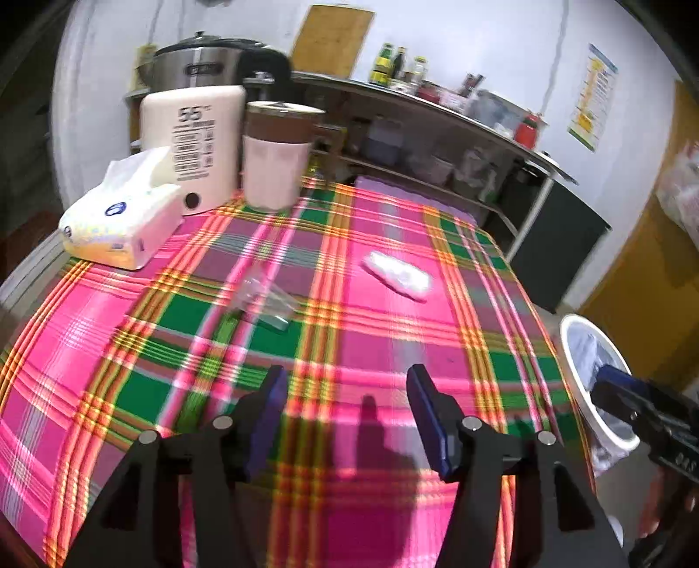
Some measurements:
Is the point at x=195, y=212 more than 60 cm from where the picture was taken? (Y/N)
N
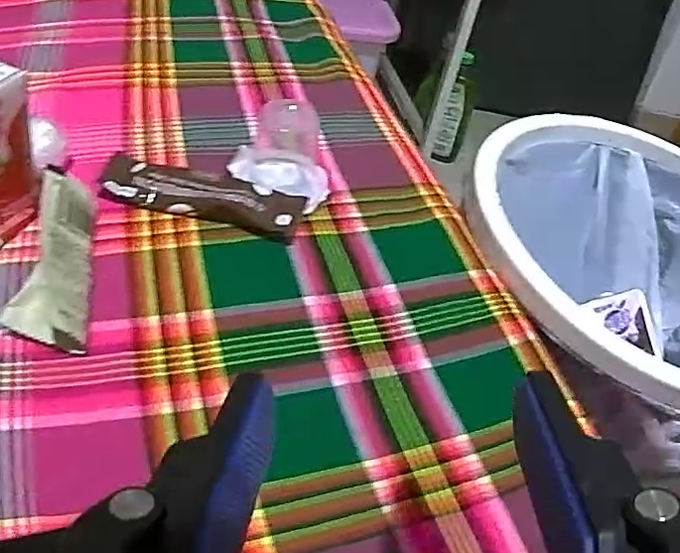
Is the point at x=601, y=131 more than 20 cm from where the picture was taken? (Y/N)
Y
